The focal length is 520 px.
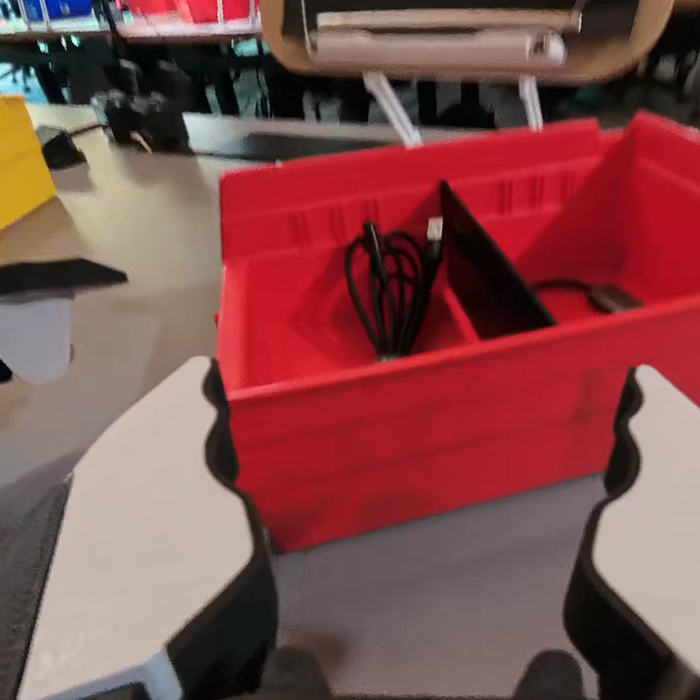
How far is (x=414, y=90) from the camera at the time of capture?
134.93 inches

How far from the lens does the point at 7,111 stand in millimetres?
588

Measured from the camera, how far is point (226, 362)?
254mm

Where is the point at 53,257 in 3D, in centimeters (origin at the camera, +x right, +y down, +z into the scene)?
(-26.3, -8.1, 52.9)

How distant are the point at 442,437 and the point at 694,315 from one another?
9.9 cm

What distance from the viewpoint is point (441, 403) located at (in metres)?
0.178

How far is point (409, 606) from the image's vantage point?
0.200 metres

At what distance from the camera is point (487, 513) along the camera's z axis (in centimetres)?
22.7

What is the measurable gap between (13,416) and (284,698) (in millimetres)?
347

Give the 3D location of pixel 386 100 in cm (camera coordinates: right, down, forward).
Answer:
(4.2, -23.7, 51.5)

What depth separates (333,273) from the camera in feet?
1.179

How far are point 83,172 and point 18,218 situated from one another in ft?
0.491

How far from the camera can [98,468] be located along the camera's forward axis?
94 millimetres

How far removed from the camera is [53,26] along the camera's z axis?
252.8 centimetres

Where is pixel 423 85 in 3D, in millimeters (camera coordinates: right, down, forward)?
(319, -1045, 2116)
